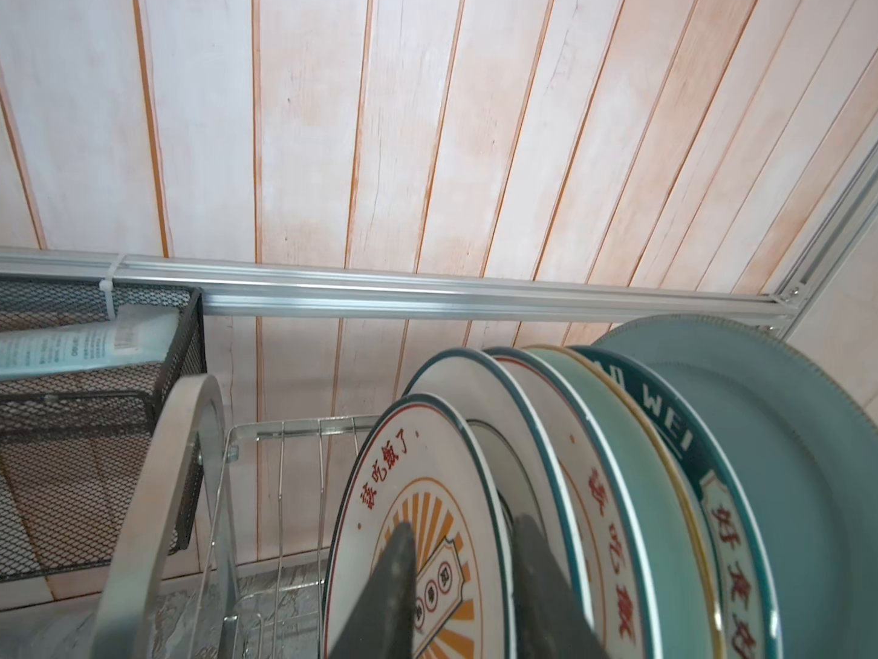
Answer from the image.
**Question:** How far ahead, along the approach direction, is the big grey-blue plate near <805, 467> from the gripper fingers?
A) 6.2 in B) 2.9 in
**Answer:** B) 2.9 in

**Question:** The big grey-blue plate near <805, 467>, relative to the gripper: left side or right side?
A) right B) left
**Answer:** A) right

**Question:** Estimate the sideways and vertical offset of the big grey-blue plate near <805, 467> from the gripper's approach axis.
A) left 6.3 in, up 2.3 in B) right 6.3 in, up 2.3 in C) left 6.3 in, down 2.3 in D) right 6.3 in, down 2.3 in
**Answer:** D) right 6.3 in, down 2.3 in

